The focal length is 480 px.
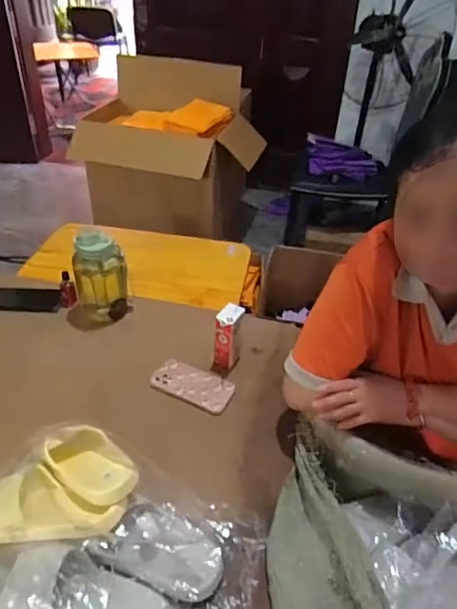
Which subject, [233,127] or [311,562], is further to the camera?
[233,127]

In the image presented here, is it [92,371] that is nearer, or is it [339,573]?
[339,573]

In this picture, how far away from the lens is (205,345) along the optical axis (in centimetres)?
119.0

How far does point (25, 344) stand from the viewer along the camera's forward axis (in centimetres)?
107.5

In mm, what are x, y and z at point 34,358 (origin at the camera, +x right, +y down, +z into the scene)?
(-438, 121, 1086)

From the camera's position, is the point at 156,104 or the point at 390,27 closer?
the point at 390,27

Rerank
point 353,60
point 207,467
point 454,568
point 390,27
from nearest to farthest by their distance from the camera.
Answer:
point 454,568
point 207,467
point 390,27
point 353,60

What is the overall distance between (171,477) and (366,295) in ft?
2.084

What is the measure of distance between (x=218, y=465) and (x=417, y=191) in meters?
0.745

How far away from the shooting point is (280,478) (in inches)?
31.84

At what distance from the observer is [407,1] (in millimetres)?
1853

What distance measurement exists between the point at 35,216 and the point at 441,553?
2369 mm

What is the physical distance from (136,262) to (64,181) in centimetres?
155.8

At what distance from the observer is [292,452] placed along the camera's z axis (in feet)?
2.765

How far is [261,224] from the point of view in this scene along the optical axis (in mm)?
2434

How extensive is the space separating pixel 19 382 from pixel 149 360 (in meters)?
0.295

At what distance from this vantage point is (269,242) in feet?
7.889

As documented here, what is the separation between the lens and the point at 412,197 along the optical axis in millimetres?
615

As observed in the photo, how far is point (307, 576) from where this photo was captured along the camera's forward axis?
65.9cm

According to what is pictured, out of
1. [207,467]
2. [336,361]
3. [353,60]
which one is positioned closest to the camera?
[336,361]

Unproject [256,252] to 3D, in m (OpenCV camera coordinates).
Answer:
(0.105, -0.193, 1.774)

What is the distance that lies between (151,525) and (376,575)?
0.312m

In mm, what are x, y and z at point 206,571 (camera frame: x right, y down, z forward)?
(-31, 367, 660)
